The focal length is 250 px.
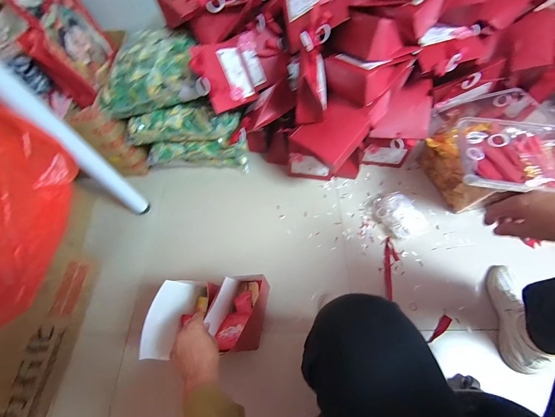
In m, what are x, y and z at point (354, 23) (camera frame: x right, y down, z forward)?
(0.179, -0.428, 0.577)

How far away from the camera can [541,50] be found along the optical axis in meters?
0.683

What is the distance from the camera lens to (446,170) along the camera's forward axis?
74.1 cm

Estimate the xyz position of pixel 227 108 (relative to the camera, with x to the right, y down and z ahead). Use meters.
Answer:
(-0.128, -0.256, 0.637)

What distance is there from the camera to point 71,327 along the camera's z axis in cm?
65.0

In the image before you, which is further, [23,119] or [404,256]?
[404,256]

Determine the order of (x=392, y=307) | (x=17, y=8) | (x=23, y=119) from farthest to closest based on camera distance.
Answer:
1. (x=17, y=8)
2. (x=23, y=119)
3. (x=392, y=307)

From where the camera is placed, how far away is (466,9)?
2.138 feet

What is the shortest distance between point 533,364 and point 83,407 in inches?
41.01

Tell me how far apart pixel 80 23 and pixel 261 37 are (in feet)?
1.725

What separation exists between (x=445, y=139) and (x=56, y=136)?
102.4 cm

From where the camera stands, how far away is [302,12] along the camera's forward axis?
63.2cm

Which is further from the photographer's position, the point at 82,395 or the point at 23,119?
the point at 82,395

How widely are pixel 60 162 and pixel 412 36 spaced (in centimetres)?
89.6

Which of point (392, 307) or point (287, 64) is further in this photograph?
point (287, 64)

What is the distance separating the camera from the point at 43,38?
23.67 inches

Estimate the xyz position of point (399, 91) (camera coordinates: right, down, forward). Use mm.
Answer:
(332, -319, 675)

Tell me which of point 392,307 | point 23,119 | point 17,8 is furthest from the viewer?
point 17,8

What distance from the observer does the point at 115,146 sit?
0.750 meters

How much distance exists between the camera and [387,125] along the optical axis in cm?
69.8

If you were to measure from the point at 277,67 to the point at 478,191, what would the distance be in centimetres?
65.7

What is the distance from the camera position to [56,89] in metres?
0.716

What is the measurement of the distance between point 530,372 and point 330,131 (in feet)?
2.377
